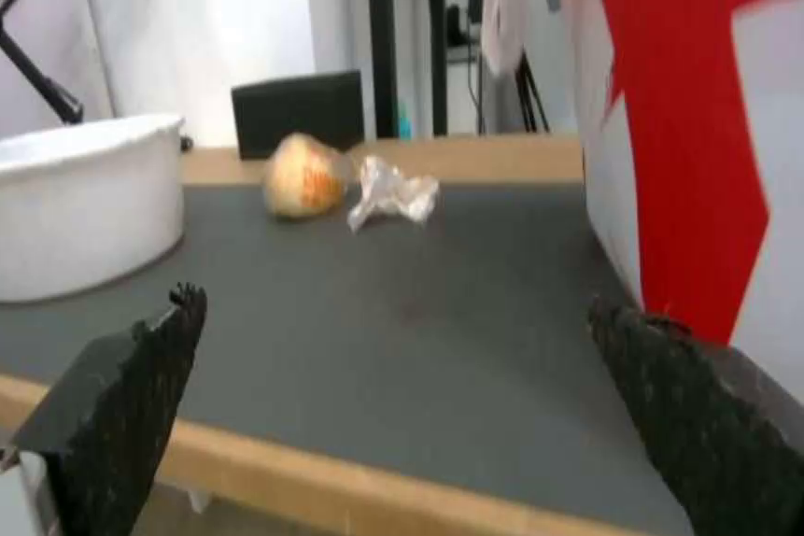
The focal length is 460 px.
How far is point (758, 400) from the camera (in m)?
0.076
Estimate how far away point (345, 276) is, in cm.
35.9
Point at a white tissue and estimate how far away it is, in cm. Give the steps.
Pixel: (391, 193)
Endpoints: (361, 193), (431, 212)
Size in pixels = √((431 - 361)² + (212 - 193)²) = 73 px
True size ≈ 6.8 cm
Depth = focal length × true size / size in pixels = 460 × 6.8 / 73 = 42.8 cm
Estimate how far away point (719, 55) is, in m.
0.150
